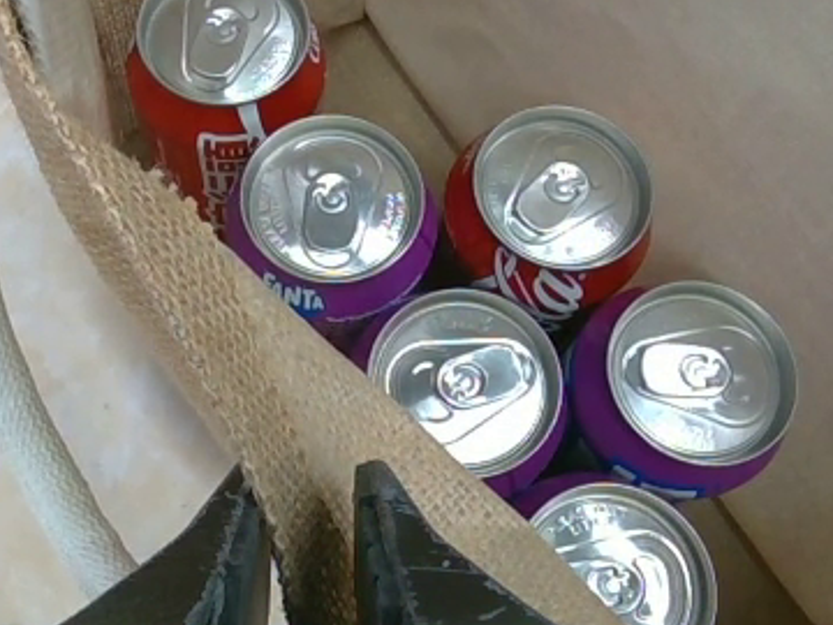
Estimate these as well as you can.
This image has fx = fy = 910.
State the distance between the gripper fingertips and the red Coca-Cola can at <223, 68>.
171 millimeters
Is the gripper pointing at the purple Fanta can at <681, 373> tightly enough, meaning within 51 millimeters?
no
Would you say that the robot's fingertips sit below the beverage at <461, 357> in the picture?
yes
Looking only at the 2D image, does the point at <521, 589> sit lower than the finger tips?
yes
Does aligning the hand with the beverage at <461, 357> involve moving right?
yes
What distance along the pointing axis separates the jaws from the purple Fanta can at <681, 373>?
82 millimeters
